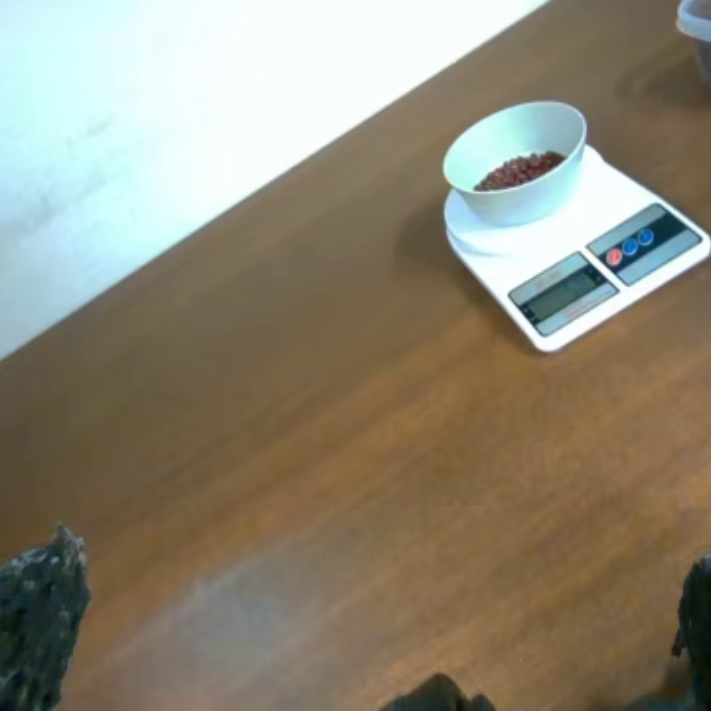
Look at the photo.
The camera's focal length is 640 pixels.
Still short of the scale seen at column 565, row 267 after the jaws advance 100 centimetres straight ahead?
no
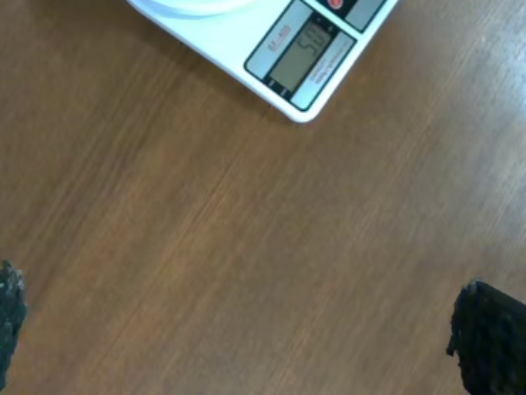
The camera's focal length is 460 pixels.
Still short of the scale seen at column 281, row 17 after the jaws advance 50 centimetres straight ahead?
no
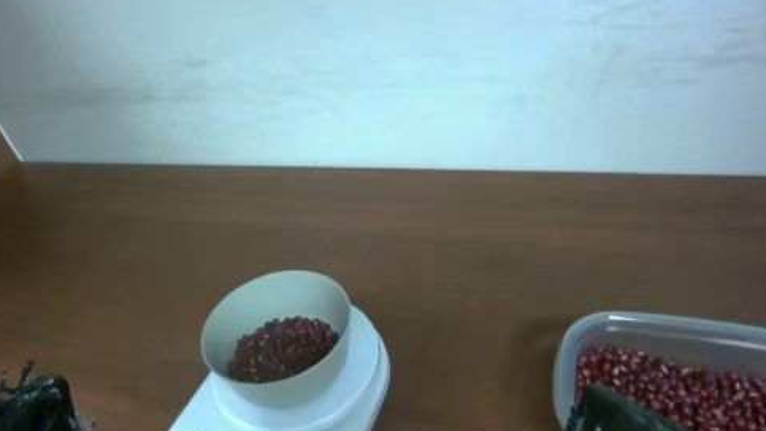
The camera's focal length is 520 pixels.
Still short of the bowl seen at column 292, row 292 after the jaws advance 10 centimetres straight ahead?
yes
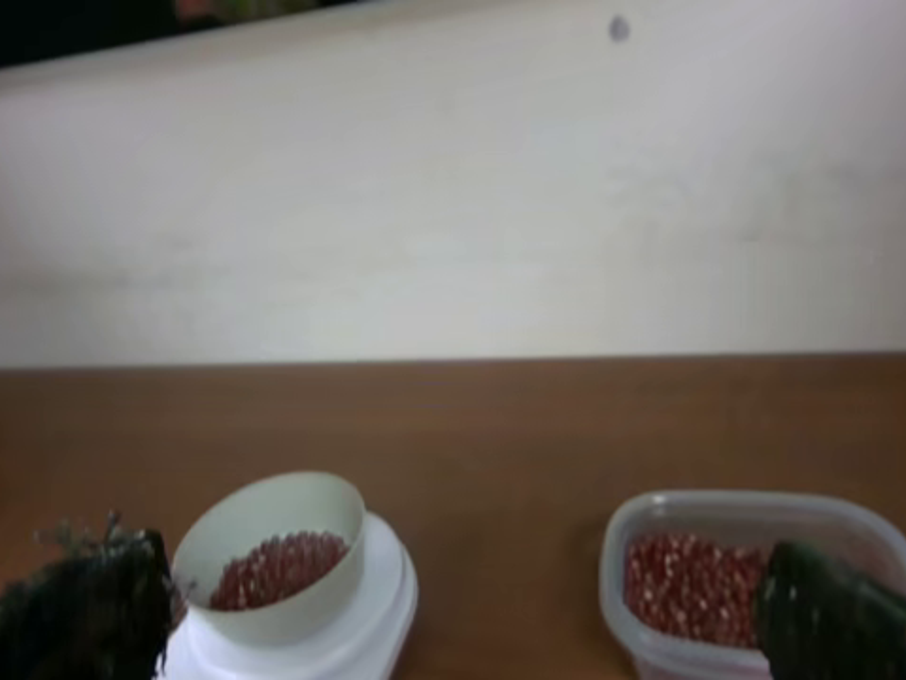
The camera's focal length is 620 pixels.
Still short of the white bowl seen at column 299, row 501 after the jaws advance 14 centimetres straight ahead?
yes
